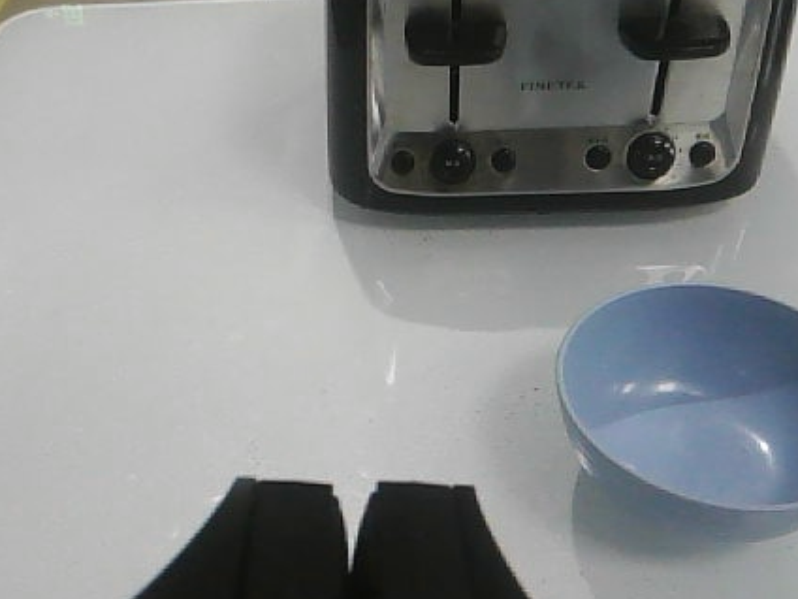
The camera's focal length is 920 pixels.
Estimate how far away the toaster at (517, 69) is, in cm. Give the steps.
Physical span ≈ 25.1 cm
Edges: (328, 69), (782, 69)
Span in the image = 782 − 328 = 454 px
Distance = focal length × physical span / span in the image = 920 × 25.1 / 454 = 50.9 cm
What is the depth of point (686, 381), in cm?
45.7
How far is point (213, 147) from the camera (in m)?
0.673
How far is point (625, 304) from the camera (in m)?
0.443
